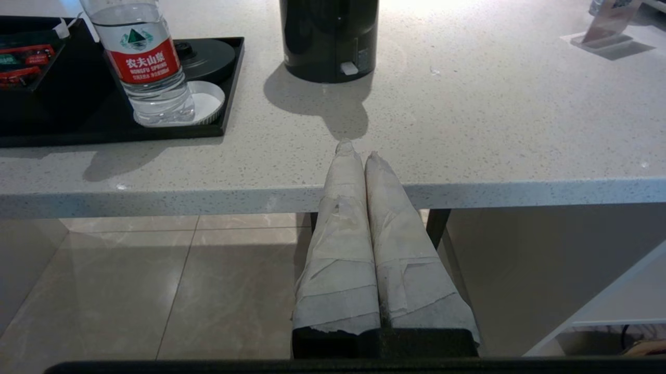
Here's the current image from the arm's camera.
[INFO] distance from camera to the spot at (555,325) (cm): 66.4
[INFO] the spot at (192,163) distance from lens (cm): 31.7
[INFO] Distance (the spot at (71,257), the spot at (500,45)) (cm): 151.8
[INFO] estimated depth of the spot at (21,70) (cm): 33.2
